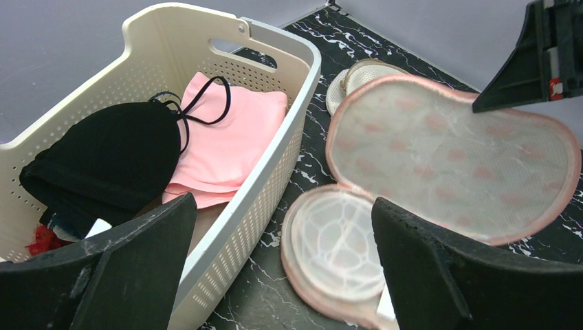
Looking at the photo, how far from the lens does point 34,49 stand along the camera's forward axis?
1.421 ft

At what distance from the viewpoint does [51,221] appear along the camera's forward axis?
0.336 meters

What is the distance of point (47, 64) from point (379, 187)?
542 mm

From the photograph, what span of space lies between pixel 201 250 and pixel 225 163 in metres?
0.142

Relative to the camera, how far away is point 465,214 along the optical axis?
0.388 meters

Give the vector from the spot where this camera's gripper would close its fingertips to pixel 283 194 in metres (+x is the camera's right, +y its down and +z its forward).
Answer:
(-0.002, 0.023, 0.315)

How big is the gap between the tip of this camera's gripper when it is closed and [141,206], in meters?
0.204

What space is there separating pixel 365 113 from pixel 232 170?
191 millimetres

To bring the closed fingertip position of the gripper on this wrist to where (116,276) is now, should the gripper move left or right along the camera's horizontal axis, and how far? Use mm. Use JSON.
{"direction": "left", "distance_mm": 45}

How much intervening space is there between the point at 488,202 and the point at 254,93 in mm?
325

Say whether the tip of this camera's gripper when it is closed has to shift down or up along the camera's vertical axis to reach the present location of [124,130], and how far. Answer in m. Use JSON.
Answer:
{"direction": "up", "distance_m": 0.058}

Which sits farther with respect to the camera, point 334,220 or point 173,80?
point 173,80

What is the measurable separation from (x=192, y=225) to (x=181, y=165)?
20.1 cm

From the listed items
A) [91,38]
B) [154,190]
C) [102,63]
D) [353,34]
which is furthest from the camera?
[353,34]

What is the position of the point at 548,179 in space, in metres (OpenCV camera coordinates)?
(0.298, 0.013, 0.334)

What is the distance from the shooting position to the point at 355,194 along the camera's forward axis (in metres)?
0.437

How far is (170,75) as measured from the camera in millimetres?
470

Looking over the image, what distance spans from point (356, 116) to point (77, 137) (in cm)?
32.8

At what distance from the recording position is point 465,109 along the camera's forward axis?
0.355m

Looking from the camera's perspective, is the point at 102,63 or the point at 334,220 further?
the point at 102,63

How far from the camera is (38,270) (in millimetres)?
57

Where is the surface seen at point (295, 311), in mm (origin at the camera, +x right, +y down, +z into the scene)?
(12, 181, 374)

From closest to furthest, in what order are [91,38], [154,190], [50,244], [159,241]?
[159,241] < [154,190] < [50,244] < [91,38]

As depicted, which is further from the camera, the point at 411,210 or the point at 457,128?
the point at 411,210

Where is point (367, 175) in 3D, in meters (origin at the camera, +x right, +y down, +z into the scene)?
(0.119, 0.012, 0.435)

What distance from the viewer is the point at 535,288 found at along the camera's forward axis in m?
0.051

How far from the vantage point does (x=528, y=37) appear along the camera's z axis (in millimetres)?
295
